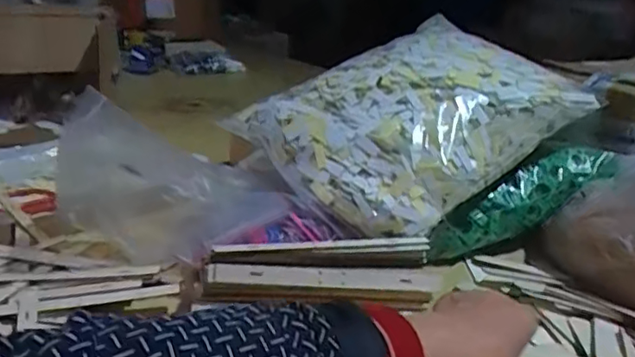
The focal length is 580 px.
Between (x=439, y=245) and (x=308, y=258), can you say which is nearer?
(x=308, y=258)

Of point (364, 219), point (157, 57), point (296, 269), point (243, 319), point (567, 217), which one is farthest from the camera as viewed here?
point (157, 57)

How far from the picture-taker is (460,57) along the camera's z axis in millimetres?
652

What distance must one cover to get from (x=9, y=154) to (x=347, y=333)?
739mm

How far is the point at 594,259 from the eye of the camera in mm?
582

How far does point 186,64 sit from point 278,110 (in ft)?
3.486

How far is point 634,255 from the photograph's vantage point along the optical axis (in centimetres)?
55.7

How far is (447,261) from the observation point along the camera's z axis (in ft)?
2.161

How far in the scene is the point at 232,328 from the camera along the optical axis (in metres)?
0.301

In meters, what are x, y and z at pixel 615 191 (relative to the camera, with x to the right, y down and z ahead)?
(0.322, 0.014, 0.630)

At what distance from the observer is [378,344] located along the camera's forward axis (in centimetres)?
34.8

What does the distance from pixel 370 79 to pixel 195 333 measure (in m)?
0.419

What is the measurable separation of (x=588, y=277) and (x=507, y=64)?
24.3 centimetres

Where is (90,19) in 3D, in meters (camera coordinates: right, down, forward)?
(-0.399, -0.279, 1.020)

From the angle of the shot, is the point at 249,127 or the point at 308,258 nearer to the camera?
the point at 308,258

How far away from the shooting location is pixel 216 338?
0.957 ft

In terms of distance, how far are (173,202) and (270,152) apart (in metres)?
0.186

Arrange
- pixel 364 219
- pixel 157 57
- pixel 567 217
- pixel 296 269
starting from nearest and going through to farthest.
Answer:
pixel 296 269 → pixel 364 219 → pixel 567 217 → pixel 157 57

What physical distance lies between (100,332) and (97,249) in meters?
0.399

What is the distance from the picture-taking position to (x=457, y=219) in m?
0.646

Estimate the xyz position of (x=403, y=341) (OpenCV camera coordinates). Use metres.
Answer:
(0.052, 0.099, 0.352)

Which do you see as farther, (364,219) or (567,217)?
(567,217)

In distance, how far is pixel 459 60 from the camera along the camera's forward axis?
0.648 metres
